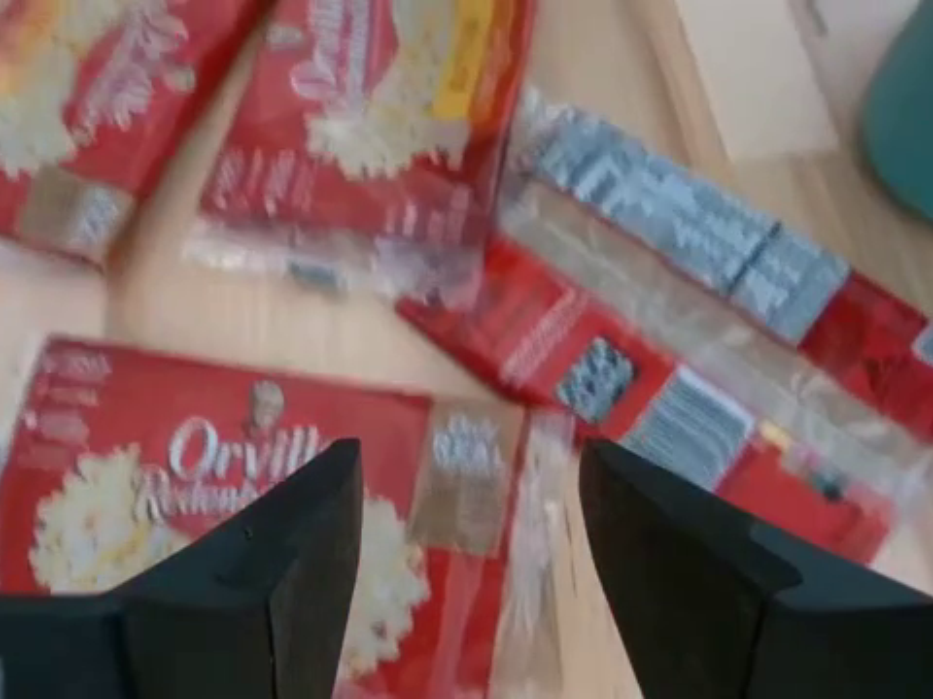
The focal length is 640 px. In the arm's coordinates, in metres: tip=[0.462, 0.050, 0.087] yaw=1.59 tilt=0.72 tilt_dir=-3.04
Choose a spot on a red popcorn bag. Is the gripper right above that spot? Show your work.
Red popcorn bag: at (37, 152)
Where the gripper would land: (474, 514)
Error right in the picture ≈ -0.157 m
Error up in the picture ≈ 0.129 m
Picture right, in the arm's axes = (cos(yaw), sin(yaw)) = (cos(1.59), sin(1.59)) = (-0.019, 1.000)
Picture up, in the arm's axes = (-sin(yaw), cos(yaw)) = (-1.000, -0.019)
Move = error right × picture right + error up × picture up = -0.157 × (-0.019, 1.000) + 0.129 × (-1.000, -0.019) = (-0.126, -0.159) m
Goal = tip + move = (0.462, 0.050) + (-0.126, -0.159) = (0.336, -0.109) m
Length of the move = √((-0.126)² + (-0.159)²) = 0.203 m
Lined up (within 0.02 m)? 0.203 ≥ 0.02, so no
